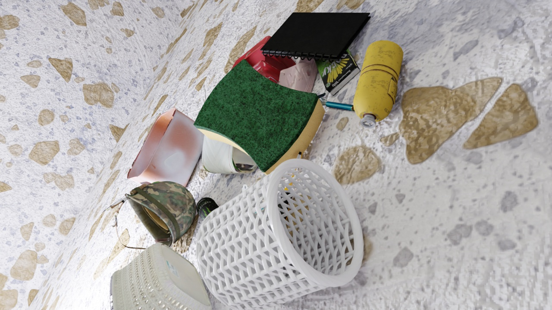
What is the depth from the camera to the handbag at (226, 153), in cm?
104.9
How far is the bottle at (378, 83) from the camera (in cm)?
71.7
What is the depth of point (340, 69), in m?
0.905
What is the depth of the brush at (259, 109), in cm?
88.4
